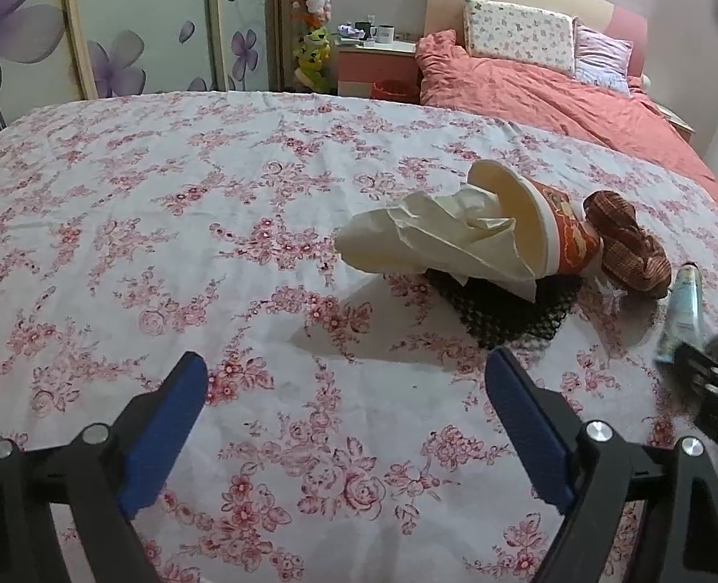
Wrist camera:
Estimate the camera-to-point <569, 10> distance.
Looks like 1.474 m.
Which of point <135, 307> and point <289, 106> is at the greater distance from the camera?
My answer is point <289, 106>.
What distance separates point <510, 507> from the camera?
0.137 m or so.
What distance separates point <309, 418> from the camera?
Looks like 0.163 m.
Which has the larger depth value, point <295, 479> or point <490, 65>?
My answer is point <490, 65>.
